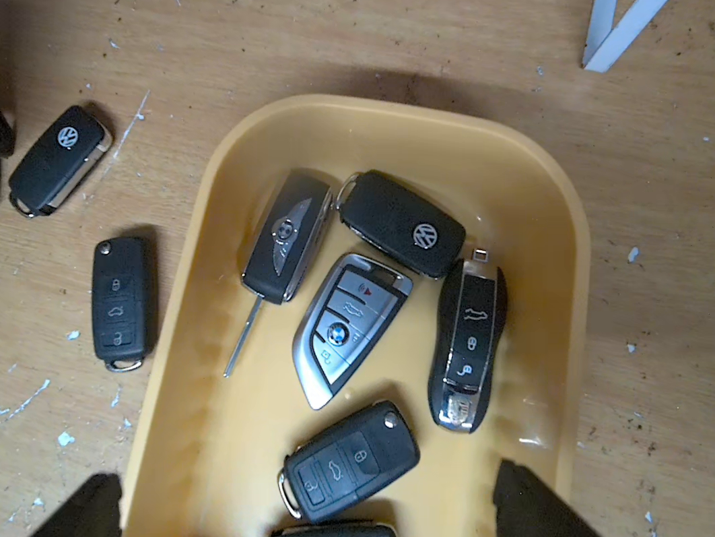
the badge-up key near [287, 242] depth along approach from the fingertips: 0.152 m
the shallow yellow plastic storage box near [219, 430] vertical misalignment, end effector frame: 0.108 m down
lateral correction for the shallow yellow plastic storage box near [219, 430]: left
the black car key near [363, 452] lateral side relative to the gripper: right
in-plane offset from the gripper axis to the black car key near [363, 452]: 0.030 m right / 0.095 m down
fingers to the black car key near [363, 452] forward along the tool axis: 0.089 m
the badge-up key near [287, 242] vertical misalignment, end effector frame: 0.023 m down
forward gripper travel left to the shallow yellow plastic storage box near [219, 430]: 0.111 m
